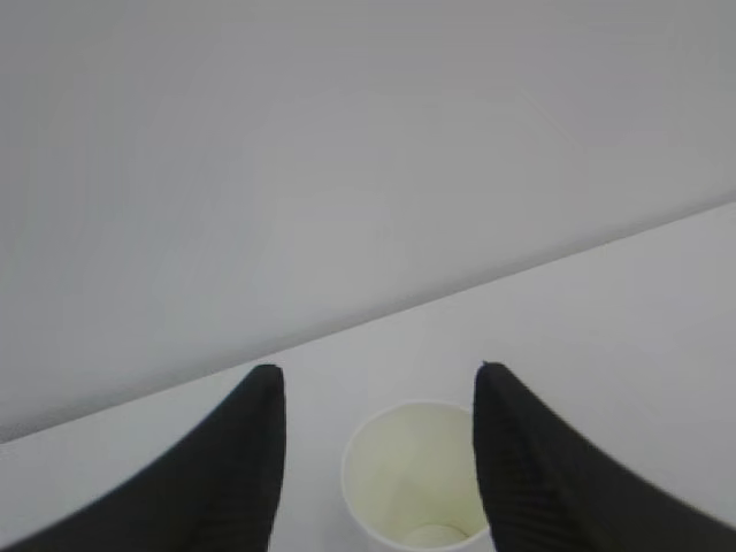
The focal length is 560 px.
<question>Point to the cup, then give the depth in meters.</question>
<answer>x=416, y=472, 0.367 m</answer>
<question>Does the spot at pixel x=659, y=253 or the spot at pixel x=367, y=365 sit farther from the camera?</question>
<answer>the spot at pixel x=659, y=253</answer>
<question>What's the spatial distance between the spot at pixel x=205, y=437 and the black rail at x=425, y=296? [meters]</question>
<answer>I can't tell, because I don't see any black rail.</answer>
